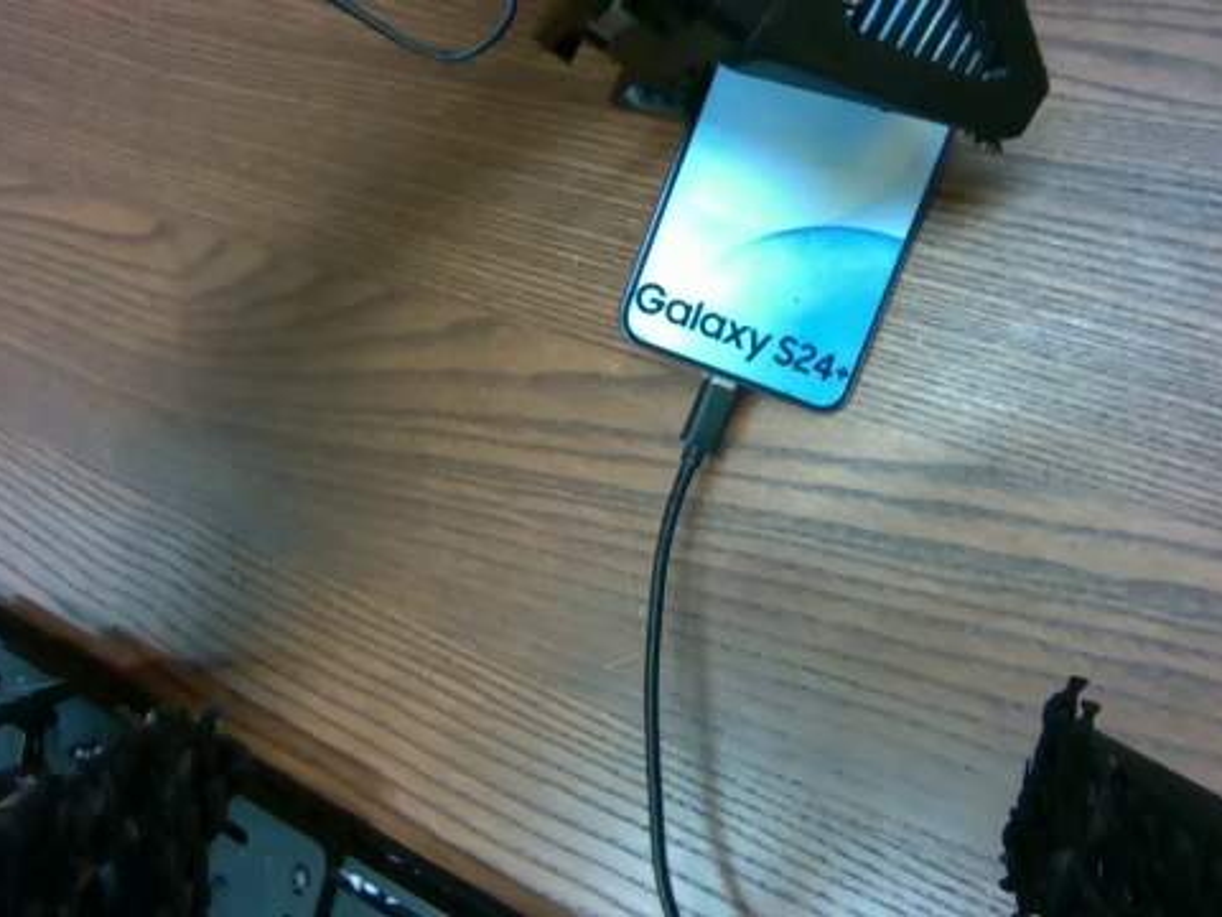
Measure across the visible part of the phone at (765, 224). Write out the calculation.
True span ≈ 7.7 cm
Edges: (668, 187), (896, 274)
Span in the image = √((896 - 668)² + (274 - 187)²) = 244 px
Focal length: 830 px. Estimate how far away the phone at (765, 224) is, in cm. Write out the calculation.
Distance = focal length × true span / span in the image = 830 × 7.7 / 244 = 26.2 cm
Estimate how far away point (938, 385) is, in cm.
25.1
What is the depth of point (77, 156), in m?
0.393
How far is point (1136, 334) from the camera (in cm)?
23.2
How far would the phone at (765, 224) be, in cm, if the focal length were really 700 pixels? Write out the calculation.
Distance = focal length × true span / span in the image = 700 × 7.7 / 244 = 22.1 cm
